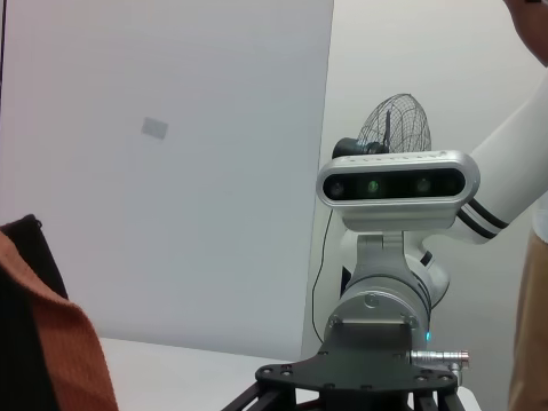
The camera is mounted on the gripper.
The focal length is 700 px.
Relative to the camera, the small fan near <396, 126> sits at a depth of 95.0 in.
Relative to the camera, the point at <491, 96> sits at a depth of 93.3 in.
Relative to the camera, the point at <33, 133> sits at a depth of 33.6 in.
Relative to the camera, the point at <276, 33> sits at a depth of 32.1 in.
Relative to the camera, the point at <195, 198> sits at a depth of 33.2 in.
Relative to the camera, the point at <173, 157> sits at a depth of 33.1 in.
